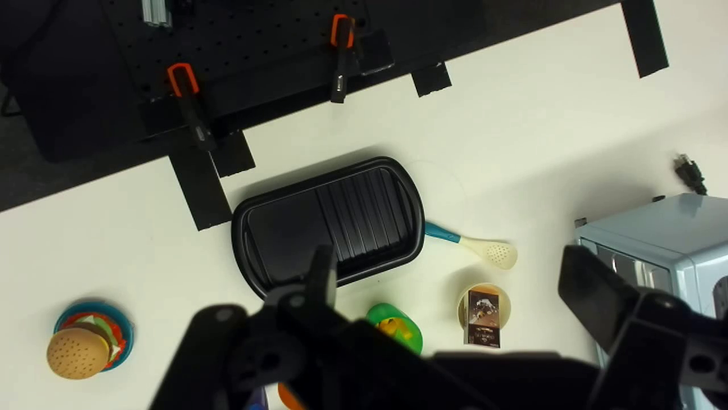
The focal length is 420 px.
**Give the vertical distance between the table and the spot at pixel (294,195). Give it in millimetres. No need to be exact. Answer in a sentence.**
It's 16 millimeters up.

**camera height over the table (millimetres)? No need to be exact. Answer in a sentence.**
It's 585 millimeters up.

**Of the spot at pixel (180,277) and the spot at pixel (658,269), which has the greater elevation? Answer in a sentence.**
It's the spot at pixel (658,269).

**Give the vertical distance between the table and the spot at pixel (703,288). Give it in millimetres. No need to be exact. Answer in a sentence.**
It's 211 millimeters up.

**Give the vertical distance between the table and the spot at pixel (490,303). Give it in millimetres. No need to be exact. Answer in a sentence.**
It's 51 millimeters up.

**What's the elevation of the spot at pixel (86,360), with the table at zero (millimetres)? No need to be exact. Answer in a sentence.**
It's 60 millimeters up.

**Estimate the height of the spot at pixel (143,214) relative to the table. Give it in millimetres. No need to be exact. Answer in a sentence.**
It's 0 millimeters up.

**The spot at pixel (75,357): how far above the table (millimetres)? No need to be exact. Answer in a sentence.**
It's 62 millimeters up.

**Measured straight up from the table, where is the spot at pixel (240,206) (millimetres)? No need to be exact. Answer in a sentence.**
Its height is 24 millimeters.

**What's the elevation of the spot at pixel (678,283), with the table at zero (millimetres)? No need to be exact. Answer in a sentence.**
It's 209 millimeters up.

